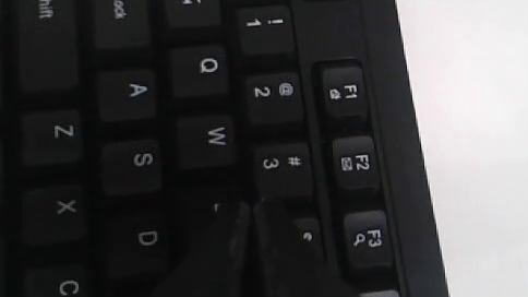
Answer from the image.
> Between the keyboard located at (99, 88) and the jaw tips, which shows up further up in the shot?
the keyboard located at (99, 88)
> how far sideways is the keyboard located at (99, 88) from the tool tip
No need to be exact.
4 cm left
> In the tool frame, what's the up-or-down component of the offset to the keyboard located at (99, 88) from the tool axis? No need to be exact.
3 cm up
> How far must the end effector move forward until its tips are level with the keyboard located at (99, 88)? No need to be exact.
3 cm
